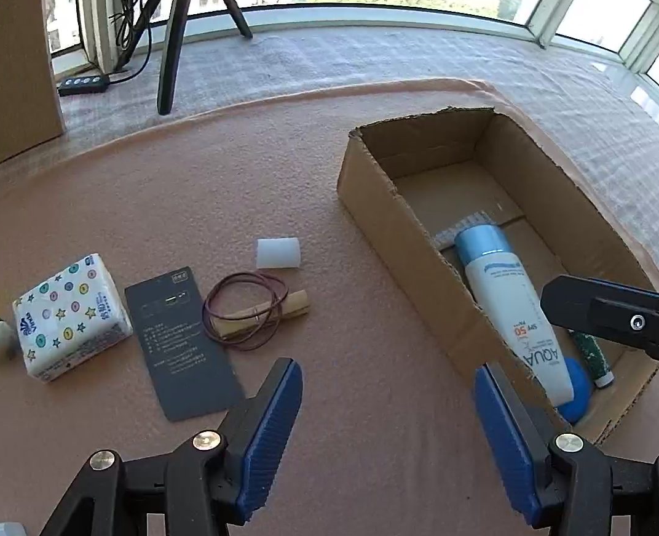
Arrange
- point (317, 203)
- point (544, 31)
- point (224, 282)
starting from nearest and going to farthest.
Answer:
point (224, 282) < point (317, 203) < point (544, 31)

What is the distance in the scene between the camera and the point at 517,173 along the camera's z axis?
12.36 inches

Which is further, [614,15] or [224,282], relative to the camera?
[614,15]

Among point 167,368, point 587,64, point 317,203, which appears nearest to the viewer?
point 167,368

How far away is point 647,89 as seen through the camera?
87.7cm

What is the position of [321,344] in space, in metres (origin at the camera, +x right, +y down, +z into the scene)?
(-0.006, 0.047, 0.233)

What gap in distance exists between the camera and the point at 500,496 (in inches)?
7.46

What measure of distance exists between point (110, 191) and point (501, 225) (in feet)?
1.098

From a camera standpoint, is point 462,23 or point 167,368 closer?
point 167,368

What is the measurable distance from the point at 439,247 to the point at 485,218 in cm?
6.2

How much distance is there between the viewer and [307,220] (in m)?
0.282

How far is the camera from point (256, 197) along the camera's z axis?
287 millimetres

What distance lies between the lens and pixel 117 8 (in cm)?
29.7

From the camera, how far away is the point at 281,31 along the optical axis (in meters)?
0.458

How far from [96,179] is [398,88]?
1.106 feet

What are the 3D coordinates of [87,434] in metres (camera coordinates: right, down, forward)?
(-0.148, 0.096, 0.176)

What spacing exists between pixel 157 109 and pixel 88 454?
309 millimetres

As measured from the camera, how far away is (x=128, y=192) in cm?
27.1

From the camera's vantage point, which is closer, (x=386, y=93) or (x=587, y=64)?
(x=386, y=93)

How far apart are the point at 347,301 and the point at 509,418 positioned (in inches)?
6.88

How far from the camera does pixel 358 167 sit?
9.86 inches

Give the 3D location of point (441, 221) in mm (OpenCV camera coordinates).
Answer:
(91, -38, 297)

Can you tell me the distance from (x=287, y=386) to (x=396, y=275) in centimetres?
16.7
